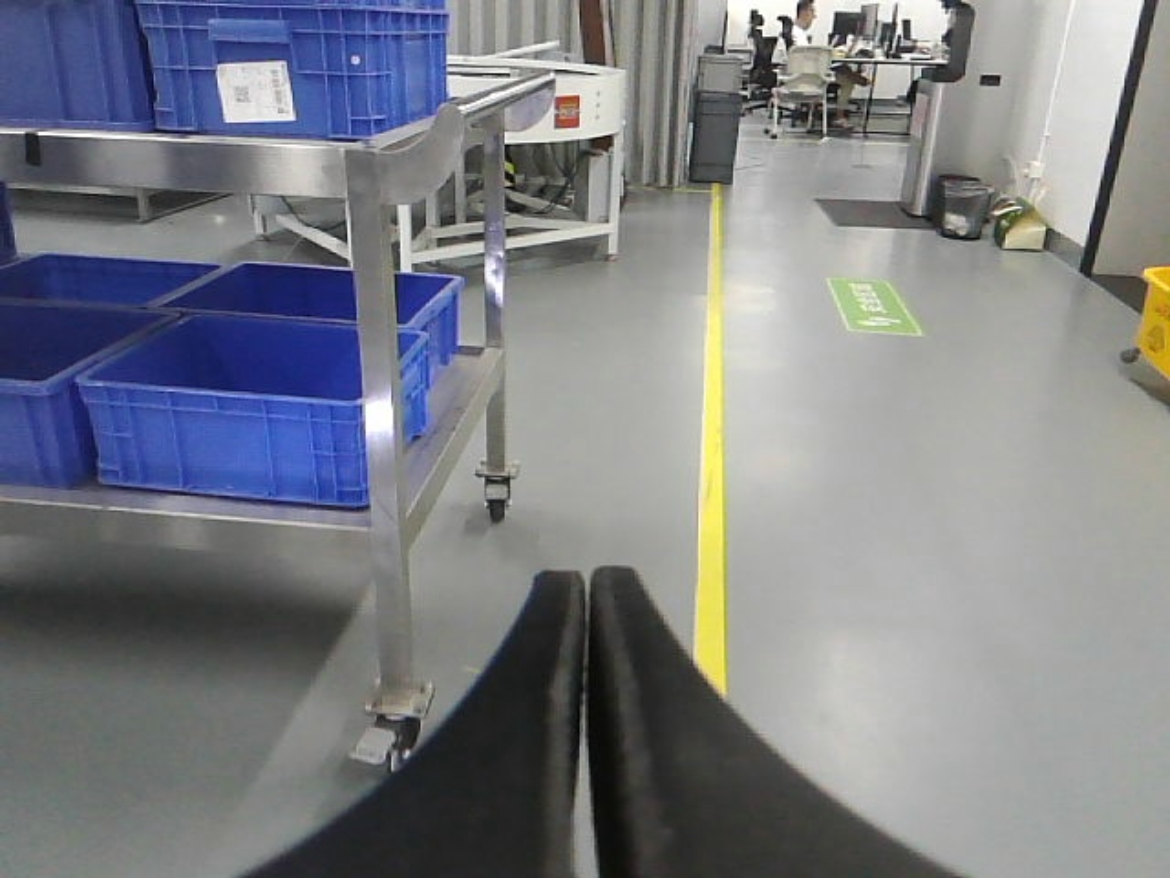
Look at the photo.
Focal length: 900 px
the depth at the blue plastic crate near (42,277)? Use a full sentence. Seen from the camera, the blue plastic crate near (42,277) lies at a depth of 1832 millimeters.
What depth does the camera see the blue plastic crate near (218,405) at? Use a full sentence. The blue plastic crate near (218,405) appears at a camera distance of 1244 millimeters.
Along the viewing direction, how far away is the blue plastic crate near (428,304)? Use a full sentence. The estimated depth of the blue plastic crate near (428,304) from the camera is 1608 millimeters.
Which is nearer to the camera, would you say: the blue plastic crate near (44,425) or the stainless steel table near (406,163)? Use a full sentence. Looking at the blue plastic crate near (44,425) and the stainless steel table near (406,163), what sits nearer the lens is the stainless steel table.
